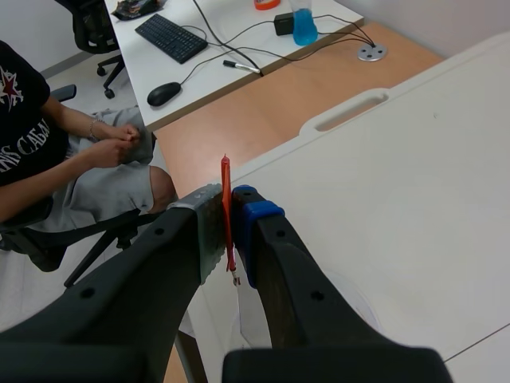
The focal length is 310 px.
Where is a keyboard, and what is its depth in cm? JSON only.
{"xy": [170, 37], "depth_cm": 107.0}
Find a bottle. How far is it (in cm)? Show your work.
Position in the image: (305, 29)
Endpoints: (294, 23), (313, 21)
Span in the image = √((313 − 294)² + (23 − 21)²) = 19 px
Physical span ≈ 5.2 cm
Distance from the camera = focal length × physical span ÷ span in the image = 310 × 5.2 ÷ 19 = 84.8 cm
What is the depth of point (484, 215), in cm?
28.7
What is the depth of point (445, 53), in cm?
71.6
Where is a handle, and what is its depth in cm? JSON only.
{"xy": [315, 125], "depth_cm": 41.1}
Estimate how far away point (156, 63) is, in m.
1.022
